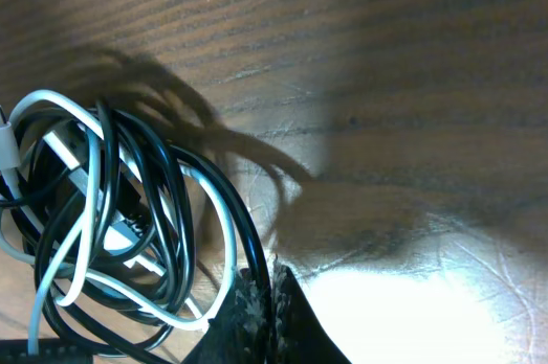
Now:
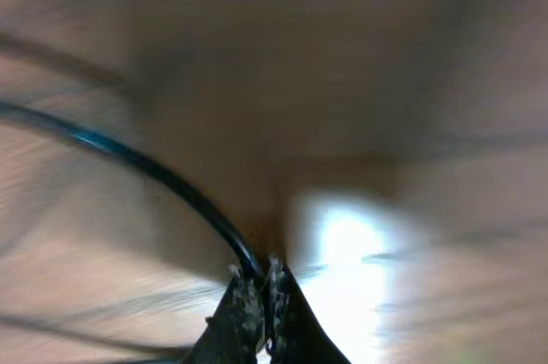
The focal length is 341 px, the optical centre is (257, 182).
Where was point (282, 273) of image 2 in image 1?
on the gripper
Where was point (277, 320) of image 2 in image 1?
on the gripper
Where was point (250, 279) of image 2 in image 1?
on the gripper
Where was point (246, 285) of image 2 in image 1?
on the gripper
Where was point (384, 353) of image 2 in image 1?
out of view
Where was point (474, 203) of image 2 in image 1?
out of view
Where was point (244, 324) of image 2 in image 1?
on the gripper
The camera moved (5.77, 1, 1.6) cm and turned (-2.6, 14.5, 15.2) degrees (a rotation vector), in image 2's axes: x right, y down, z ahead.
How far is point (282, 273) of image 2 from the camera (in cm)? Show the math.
Match in image 1: it moves with the camera, so can't triangulate
Estimated depth ~ 8.8 cm
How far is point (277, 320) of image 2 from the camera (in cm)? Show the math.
Match in image 1: it moves with the camera, so can't triangulate
Estimated depth ~ 6.8 cm
